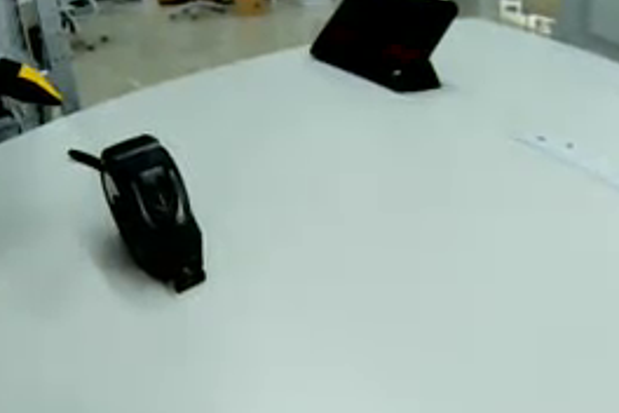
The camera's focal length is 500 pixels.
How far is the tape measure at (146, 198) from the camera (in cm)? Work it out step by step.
Actual size ~ 11.0 cm
Opposite edges: (115, 146), (197, 283)
Size in the image = sqrt((197 - 115)**2 + (283 - 146)**2) = 160 px
Distance = focal length * actual size / size in the image = 500 * 11.0 / 160 = 34.4 cm
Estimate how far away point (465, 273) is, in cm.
31.5
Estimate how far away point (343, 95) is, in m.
0.577
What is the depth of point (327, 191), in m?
0.409
